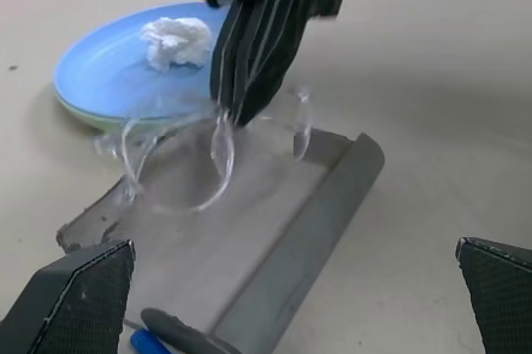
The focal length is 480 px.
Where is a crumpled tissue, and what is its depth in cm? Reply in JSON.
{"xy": [175, 41], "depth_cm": 38.5}
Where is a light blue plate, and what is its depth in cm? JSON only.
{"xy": [117, 63], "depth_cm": 42.7}
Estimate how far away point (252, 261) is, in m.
0.250
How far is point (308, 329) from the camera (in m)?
0.220
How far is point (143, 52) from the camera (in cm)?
43.9
